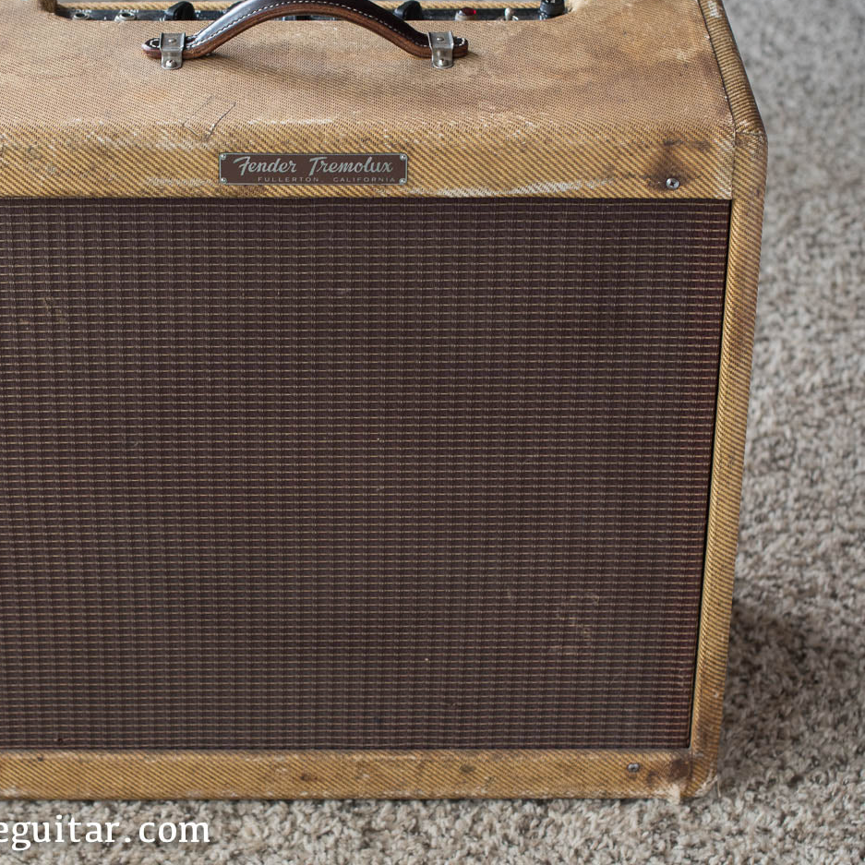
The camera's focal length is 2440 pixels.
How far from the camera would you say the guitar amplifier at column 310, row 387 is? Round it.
The guitar amplifier at column 310, row 387 sits about 5 ft away.
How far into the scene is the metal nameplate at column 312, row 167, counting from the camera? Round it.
I'd estimate 5 ft.
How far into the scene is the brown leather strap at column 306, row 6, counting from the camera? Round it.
Around 5 ft.
